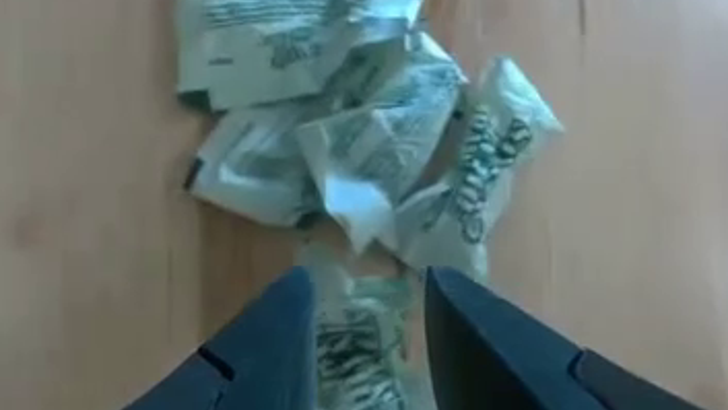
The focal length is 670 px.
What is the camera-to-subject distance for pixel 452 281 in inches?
4.08

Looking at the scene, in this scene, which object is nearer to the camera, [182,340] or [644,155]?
[182,340]

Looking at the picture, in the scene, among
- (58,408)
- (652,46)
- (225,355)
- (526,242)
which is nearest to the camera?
(225,355)

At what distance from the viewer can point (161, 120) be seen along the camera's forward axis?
0.467ft

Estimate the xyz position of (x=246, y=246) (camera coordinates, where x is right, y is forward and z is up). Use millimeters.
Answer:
(-25, 144, -9)

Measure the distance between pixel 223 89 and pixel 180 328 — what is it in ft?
0.168

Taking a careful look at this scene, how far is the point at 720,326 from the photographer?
0.587ft

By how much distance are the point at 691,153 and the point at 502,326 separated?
0.124 meters

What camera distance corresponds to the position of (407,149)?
14.3 cm

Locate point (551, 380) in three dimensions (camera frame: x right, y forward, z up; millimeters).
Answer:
(19, 72, -18)

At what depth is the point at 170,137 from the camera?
14.2cm

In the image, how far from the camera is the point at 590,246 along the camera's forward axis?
0.559ft

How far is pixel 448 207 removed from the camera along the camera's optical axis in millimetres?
150

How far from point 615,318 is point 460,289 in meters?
0.087

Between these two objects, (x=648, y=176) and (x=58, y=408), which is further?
(x=648, y=176)

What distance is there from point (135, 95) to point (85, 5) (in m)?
0.023

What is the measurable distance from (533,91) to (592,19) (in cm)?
3.6

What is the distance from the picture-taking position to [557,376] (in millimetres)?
73

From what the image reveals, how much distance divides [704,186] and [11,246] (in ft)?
0.558

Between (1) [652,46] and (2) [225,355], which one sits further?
(1) [652,46]

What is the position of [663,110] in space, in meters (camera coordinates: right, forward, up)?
(0.080, 0.184, 0.025)

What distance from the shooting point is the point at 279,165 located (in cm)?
14.2

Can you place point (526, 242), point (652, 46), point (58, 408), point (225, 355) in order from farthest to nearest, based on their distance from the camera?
point (652, 46)
point (526, 242)
point (58, 408)
point (225, 355)
